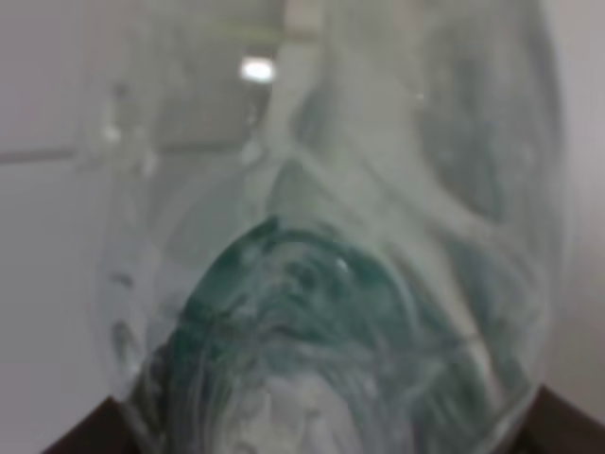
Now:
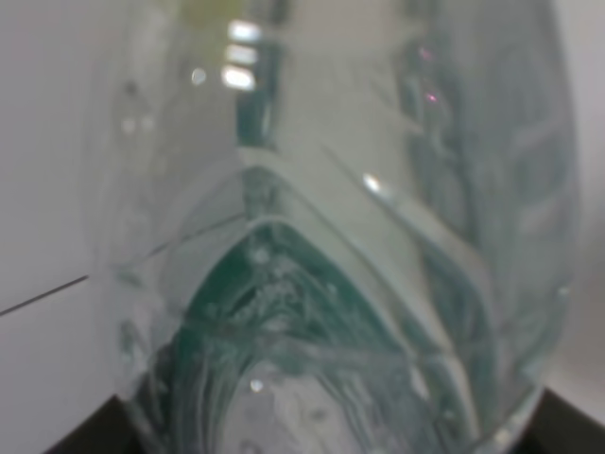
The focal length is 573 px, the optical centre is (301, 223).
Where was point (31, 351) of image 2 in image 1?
out of view
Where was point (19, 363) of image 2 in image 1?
out of view
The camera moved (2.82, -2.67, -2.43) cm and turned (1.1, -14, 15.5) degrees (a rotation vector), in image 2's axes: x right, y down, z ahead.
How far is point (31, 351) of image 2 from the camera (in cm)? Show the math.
Same point in image 1: out of view, so can't triangulate
Depth by eye ≈ 40.2 cm
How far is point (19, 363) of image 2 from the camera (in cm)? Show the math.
Same point in image 1: out of view, so can't triangulate
Depth by eye ≈ 40.1 cm
